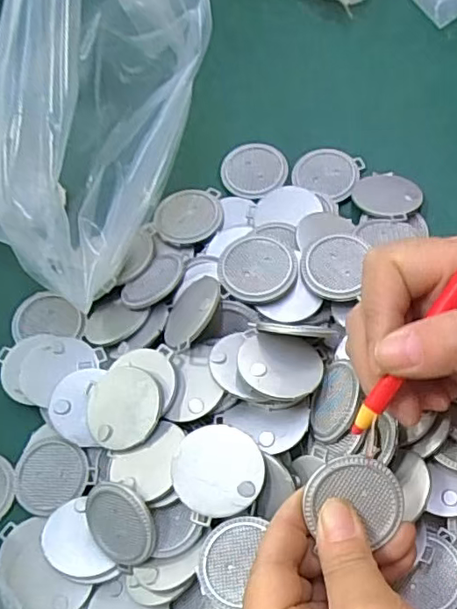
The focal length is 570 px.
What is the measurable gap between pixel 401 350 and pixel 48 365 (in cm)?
19.8

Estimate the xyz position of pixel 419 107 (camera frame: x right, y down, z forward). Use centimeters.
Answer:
(12.6, -12.5, 38.7)

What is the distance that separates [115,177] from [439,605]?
0.258 meters

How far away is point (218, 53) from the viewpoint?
1.432 feet

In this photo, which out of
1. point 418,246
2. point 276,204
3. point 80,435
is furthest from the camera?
point 276,204

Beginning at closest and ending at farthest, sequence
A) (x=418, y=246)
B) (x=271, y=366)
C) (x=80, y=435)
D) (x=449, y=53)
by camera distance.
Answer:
(x=418, y=246)
(x=271, y=366)
(x=80, y=435)
(x=449, y=53)

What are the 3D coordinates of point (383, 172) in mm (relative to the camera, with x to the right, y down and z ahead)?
(97, -79, 361)

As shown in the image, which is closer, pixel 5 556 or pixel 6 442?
pixel 5 556

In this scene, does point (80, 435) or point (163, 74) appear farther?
point (163, 74)

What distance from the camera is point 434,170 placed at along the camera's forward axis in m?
0.360

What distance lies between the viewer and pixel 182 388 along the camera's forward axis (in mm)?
282

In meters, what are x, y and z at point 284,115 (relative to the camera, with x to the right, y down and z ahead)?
(0.040, -0.119, 0.403)

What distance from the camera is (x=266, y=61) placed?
0.428 meters

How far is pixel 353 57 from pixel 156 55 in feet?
0.452

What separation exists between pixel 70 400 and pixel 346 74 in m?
0.277

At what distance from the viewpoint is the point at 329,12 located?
433 mm

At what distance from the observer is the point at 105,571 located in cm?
26.5

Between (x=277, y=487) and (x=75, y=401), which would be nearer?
(x=277, y=487)

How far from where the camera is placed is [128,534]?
10.09 inches

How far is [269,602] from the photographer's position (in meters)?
0.186

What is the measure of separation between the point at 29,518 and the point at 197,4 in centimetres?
26.9

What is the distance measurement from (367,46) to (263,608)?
37.0 cm

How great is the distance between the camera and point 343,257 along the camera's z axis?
30.6 centimetres
